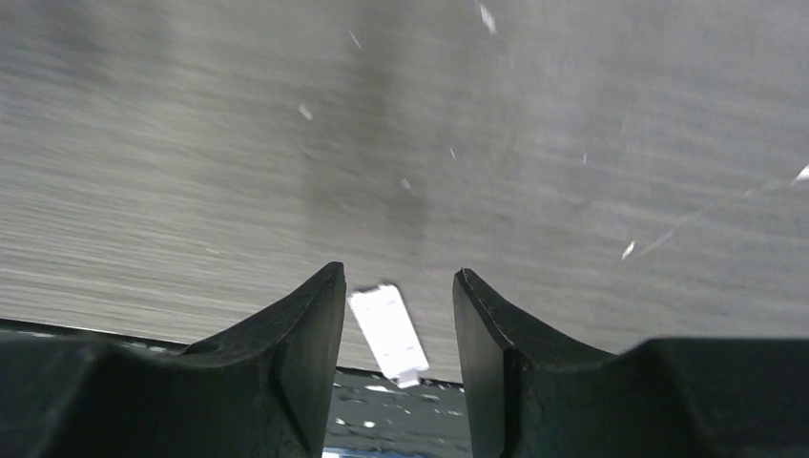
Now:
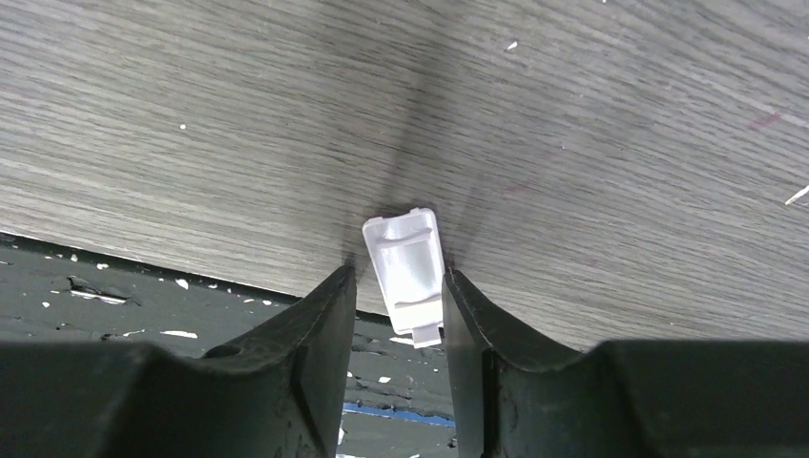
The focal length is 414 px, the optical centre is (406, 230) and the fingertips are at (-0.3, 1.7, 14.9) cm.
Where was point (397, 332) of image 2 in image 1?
[387, 377]
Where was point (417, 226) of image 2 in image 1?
[387, 298]
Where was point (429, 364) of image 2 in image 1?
[402, 407]
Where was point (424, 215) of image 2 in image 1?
[390, 289]
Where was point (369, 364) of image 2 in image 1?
[354, 410]
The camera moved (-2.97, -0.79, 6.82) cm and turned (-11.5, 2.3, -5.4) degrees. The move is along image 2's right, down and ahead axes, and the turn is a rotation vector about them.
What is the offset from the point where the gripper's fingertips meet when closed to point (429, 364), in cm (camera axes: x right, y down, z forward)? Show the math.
Same point in image 1: (402, 407)
Lens distortion: small
Without the rotation = (402, 407) rotated by (11.5, -2.3, 5.4) degrees = (374, 314)
Shift in x = 374 - 429 = -55 px
Pixels from centre = 374 - 406 = -32 px
Depth = (focal length * move right - pixels from centre * move ahead) / shift = (414 * (-2.97) - (-32) * 6.82) / (-55) = (-1229.58 - (-218.24)) / (-55) = -1011.34 / (-55) = 18.4 cm
Right of the camera = (x - centre x) * depth / focal length = (429 - 406) * 18.4 / 414 = 1.0 cm
Down from the camera = (y - centre y) * depth / focal length = (364 - 230) * 18.4 / 414 = 6.0 cm
From the fingertips = (right, down, depth) - fingertips = (1.0, 6.0, 18.4) - (-0.3, 1.7, 14.9) = (1.3, 4.3, 3.5) cm
Would the fingertips close on that exact spot? no
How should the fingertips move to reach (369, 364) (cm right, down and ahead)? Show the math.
Same point in image 1: (354, 410)
Lens distortion: small
Without the rotation = (354, 410) rotated by (11.5, -2.3, 5.4) degrees = (329, 313)
Shift in y = 313 - 364 = -51 px
Pixels from centre = 313 - 230 = 83 px
Depth = (focal length * move down - pixels from centre * move ahead) / shift = (414 * (-0.79) - 83 * 6.82) / (-51) = (-327.06 - 566.06) / (-51) = -893.12 / (-51) = 17.5 cm
Right of the camera = (x - centre x) * depth / focal length = (369 - 406) * 17.5 / 414 = -1.6 cm
Down from the camera = (y - centre y) * depth / focal length = (364 - 230) * 17.5 / 414 = 5.7 cm
From the fingertips = (right, down, depth) - fingertips = (-1.6, 5.7, 17.5) - (-0.3, 1.7, 14.9) = (-1.3, 4.0, 2.6) cm
Would the fingertips close on that exact spot? no
